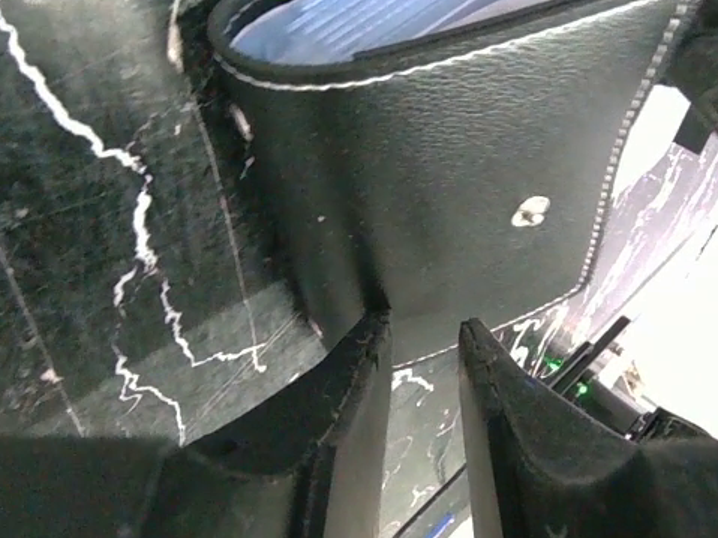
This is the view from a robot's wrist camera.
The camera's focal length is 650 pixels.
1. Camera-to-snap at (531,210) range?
13.5 cm
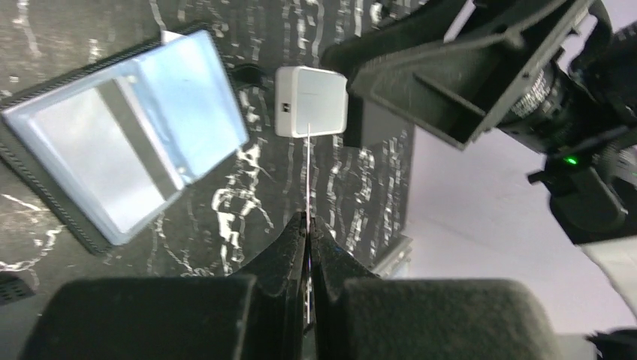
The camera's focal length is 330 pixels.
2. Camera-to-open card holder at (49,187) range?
18.2 cm
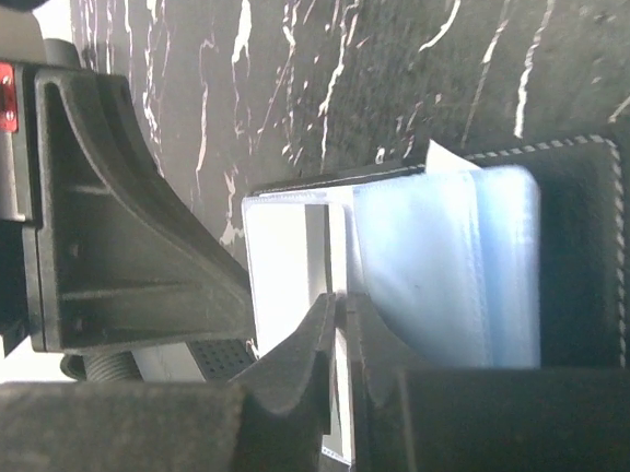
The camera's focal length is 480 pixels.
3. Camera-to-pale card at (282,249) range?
16.9 cm
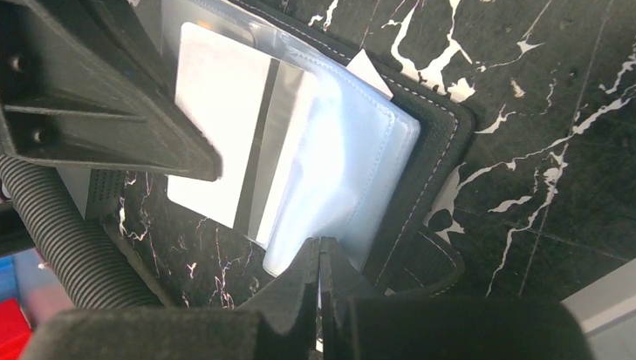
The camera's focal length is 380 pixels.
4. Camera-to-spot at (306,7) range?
14.1 cm
